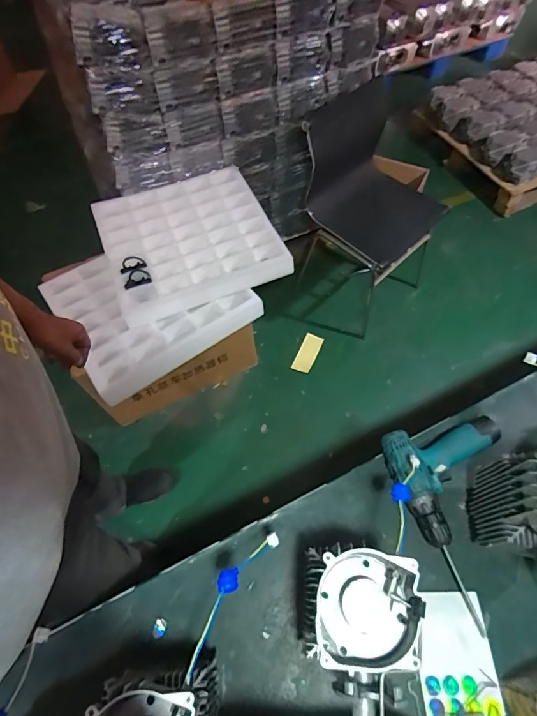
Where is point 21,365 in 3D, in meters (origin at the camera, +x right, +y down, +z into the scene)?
(-0.197, 0.006, 0.310)

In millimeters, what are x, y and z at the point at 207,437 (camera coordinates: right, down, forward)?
(-236, 307, 1508)

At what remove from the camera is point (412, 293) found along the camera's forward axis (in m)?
1.79

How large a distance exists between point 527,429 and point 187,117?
1312 millimetres

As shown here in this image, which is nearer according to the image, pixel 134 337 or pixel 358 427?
pixel 134 337

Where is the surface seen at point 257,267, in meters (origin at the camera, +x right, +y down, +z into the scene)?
(-0.032, -0.279, 1.197)

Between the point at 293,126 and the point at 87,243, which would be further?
the point at 87,243

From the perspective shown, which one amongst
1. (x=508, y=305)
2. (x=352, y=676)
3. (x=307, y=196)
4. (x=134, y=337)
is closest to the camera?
(x=352, y=676)

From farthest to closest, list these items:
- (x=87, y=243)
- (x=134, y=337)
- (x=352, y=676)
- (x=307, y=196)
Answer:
(x=87, y=243) → (x=307, y=196) → (x=134, y=337) → (x=352, y=676)

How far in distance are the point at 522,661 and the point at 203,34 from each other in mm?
1552

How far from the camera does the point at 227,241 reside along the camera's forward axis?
123.9cm

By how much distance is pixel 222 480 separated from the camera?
141.6 centimetres

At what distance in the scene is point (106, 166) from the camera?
56.30 inches

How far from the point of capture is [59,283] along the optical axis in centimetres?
126.6

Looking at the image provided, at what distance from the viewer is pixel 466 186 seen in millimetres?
2120

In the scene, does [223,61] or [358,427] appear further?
[358,427]

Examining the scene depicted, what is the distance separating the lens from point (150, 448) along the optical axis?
1.49m

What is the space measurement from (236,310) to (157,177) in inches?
23.55

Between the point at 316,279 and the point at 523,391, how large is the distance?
1216 millimetres

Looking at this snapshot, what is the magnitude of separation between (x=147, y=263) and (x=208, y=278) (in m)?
0.20

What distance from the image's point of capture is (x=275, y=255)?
3.926 feet

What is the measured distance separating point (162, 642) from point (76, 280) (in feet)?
3.50

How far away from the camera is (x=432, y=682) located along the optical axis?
0.54 metres
